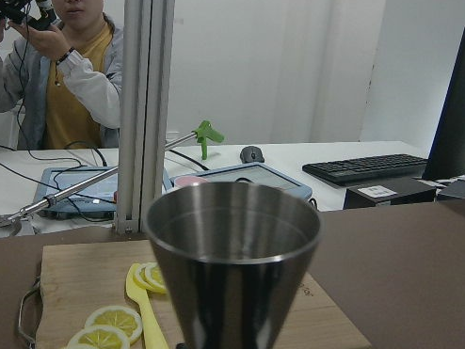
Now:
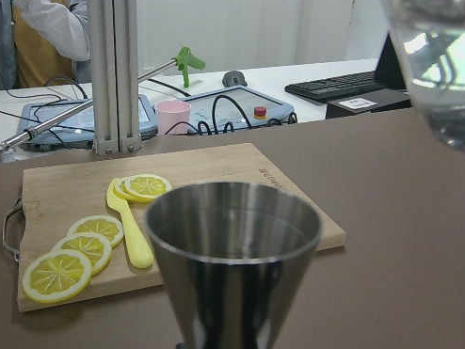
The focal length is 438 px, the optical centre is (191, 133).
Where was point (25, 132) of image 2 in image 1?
[45, 199]
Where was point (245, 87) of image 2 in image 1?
[262, 164]
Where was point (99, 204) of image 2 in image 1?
[118, 292]
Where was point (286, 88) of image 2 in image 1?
[304, 168]
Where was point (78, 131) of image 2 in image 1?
[96, 201]
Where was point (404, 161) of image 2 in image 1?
[428, 263]
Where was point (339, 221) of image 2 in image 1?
[364, 330]
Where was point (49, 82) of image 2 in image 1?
[71, 145]
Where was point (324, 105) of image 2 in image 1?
[342, 189]
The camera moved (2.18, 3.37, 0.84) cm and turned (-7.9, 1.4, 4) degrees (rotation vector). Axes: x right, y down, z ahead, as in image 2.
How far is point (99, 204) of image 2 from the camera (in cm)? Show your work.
Match in image 1: (118, 292)
Lens distortion: small
Corrected for the turn = (118, 292) rotated by (7.9, -1.4, -4) degrees = (119, 232)
Shift in y = 232 - 204 = 28 px
Pixels from centre = 232 - 133 = 99 px
Depth = (focal length * move down - pixels from centre * move ahead) / shift = (438 * 3.37 - 99 * 0.84) / 28 = (1476.06 - 83.16) / 28 = 1392.9 / 28 = 49.7 cm
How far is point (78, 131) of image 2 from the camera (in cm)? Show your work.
Match in image 1: (96, 201)
Lens distortion: small
Corrected for the turn = (96, 201) rotated by (7.9, -1.4, -4) degrees = (89, 147)
Shift in y = 147 - 131 = 16 px
Pixels from centre = 147 - 133 = 14 px
Depth = (focal length * move down - pixels from centre * move ahead) / shift = (438 * 3.37 - 14 * 0.84) / 16 = (1476.06 - 11.76) / 16 = 1464.3 / 16 = 91.5 cm
